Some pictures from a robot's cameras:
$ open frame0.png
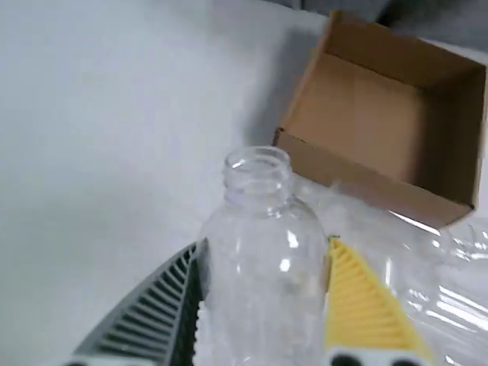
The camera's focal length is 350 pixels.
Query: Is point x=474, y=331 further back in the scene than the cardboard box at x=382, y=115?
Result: No.
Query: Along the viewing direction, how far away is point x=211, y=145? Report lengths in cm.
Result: Close to 32.0 cm.
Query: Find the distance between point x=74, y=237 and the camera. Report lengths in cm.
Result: It's about 27.5 cm away.
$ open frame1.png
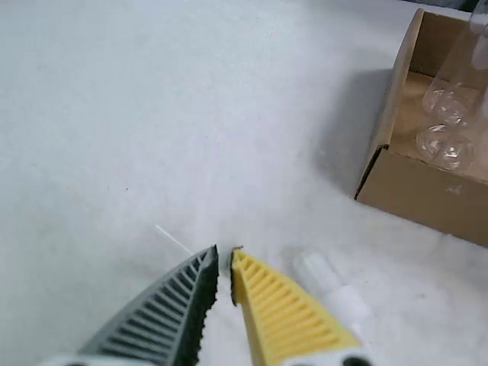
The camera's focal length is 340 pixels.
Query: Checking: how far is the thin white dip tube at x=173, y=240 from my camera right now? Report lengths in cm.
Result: 21.4 cm, roughly.
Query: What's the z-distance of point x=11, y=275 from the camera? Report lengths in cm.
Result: The camera is 19.8 cm from point x=11, y=275.
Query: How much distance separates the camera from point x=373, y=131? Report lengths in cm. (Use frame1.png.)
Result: 25.9 cm.
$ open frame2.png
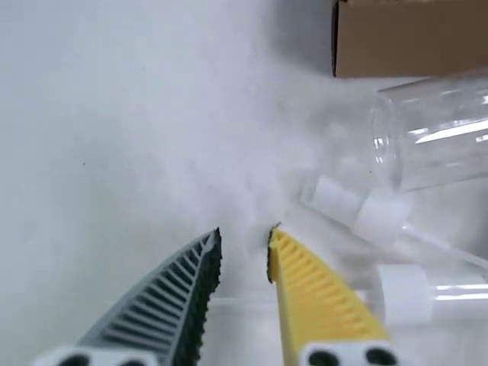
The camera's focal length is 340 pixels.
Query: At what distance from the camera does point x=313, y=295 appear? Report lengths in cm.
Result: 10.4 cm or so.
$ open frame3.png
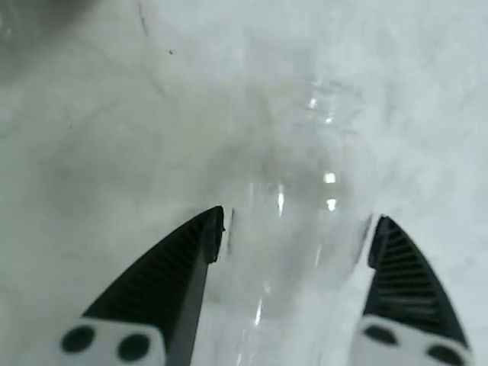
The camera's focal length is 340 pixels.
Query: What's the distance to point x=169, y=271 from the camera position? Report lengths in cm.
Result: 9.9 cm from the camera.
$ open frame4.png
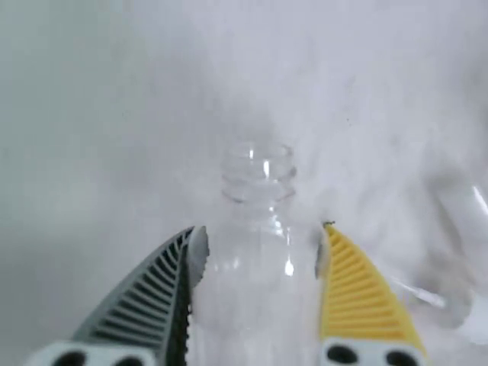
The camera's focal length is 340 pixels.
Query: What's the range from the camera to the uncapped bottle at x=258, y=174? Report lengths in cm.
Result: About 14.9 cm from the camera.
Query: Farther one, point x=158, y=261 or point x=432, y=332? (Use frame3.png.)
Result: I think point x=158, y=261.
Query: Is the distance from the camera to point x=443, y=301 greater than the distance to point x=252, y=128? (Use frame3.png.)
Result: No.
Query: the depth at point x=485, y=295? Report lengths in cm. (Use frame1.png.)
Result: Its depth is about 20.0 cm.
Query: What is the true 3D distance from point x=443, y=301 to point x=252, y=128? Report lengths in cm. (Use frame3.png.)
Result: It comes to 7.9 cm.
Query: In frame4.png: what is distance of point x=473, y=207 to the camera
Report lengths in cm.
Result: Roughly 15.6 cm from the viewpoint.
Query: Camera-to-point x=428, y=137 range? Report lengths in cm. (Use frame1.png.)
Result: Roughly 26.2 cm from the viewpoint.
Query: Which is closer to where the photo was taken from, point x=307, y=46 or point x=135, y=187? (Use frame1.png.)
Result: Going with point x=135, y=187.
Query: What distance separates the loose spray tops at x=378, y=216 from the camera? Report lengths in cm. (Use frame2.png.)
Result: It's roughly 15.3 cm from the lens.
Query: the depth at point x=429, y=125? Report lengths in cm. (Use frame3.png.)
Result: The camera is 12.1 cm from point x=429, y=125.
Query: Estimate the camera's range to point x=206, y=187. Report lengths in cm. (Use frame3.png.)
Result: Maybe 13.3 cm.
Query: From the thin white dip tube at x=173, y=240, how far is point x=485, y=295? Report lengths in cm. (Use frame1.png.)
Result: Somewhere around 18.8 cm.
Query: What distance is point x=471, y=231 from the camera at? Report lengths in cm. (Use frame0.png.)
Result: It's about 29.6 cm away.
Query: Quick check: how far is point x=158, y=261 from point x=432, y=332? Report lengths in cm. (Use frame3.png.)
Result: About 7.4 cm.
